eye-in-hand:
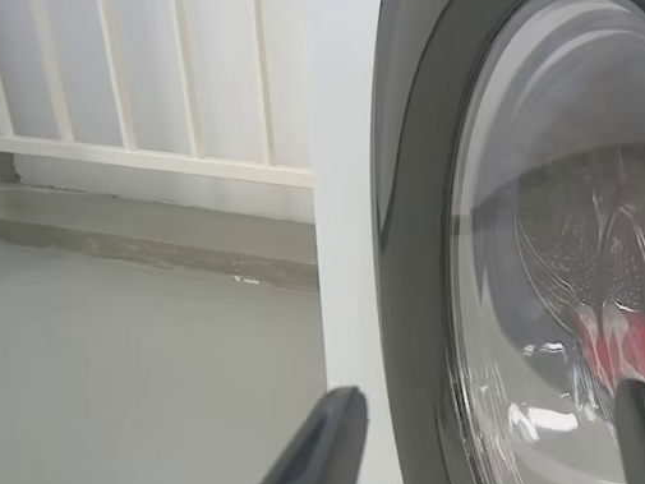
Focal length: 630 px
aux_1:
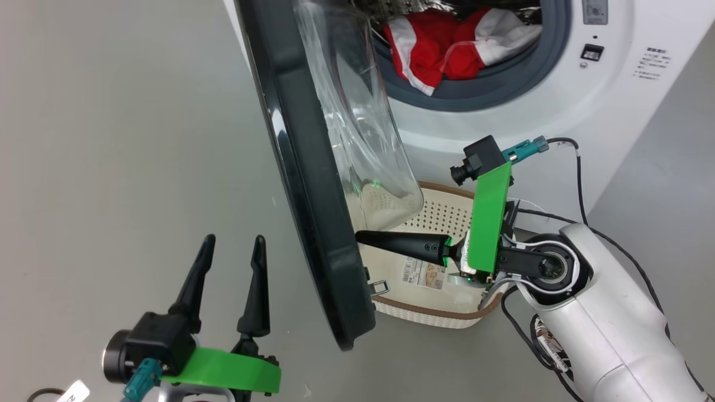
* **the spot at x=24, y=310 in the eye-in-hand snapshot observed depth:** 5 ft
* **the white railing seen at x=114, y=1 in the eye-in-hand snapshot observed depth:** 5 ft
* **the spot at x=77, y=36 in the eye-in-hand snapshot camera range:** 6 ft
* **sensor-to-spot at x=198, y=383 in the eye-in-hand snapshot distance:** 4 ft
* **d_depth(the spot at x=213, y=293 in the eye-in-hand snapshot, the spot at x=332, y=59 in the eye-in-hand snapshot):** 4 ft
